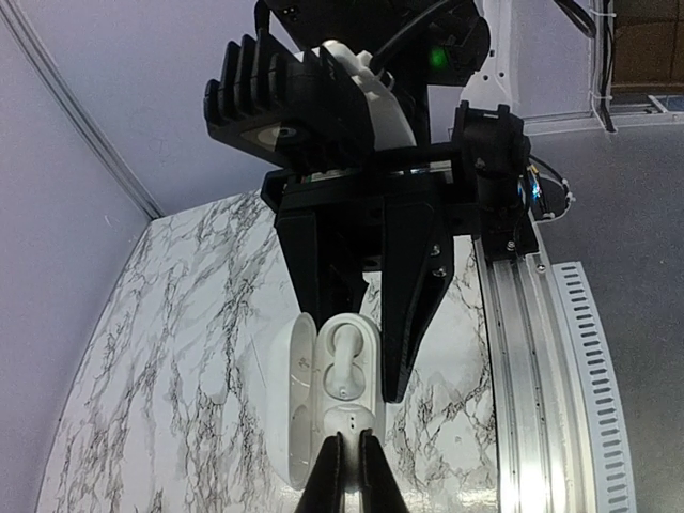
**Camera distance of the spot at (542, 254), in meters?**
approx. 0.391 m

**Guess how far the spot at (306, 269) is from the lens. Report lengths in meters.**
approx. 0.147 m

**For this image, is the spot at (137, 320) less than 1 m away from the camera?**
yep

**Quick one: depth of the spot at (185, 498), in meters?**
approx. 0.334 m

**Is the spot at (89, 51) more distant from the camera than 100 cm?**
nope

